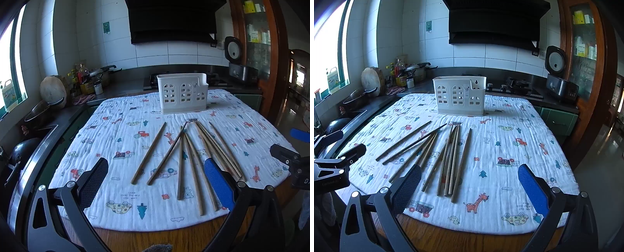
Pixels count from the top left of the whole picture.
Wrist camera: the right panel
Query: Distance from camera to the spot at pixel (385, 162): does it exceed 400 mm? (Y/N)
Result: N
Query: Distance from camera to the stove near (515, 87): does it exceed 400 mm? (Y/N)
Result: Y
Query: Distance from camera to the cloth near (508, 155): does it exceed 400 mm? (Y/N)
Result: N
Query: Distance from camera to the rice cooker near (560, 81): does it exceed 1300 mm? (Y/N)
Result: N
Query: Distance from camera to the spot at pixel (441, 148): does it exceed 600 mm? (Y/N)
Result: N
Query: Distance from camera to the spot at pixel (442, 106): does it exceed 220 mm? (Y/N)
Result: Y
